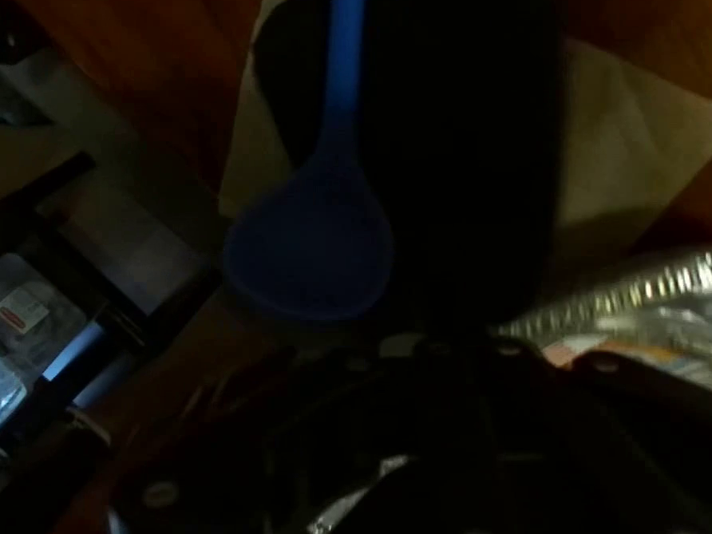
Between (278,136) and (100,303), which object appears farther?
(100,303)

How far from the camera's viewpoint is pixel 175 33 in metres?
0.295

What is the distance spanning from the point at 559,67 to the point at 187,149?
20.1cm

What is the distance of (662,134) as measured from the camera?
0.256 m

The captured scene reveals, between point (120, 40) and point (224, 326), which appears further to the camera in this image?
point (224, 326)

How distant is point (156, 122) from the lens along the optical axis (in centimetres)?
33.0

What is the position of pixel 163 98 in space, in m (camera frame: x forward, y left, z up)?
(0.319, 0.107, 0.093)

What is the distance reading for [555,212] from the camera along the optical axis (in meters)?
0.289

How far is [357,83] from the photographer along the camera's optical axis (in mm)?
276

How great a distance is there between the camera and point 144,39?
302 millimetres

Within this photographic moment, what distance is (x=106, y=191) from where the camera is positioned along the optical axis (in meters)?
1.742

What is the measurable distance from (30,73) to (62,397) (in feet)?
2.810

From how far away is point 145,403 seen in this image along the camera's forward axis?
2.344 metres

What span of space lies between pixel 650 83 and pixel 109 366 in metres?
1.583

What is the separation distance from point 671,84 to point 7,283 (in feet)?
4.889

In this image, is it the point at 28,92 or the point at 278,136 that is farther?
the point at 28,92

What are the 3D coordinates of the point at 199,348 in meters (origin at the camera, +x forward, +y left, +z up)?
(2.022, 0.547, -0.284)

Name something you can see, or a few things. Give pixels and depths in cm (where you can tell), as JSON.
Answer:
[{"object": "pot holder", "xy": [468, 151], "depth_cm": 28.2}, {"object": "blue utensil", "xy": [310, 247]}]
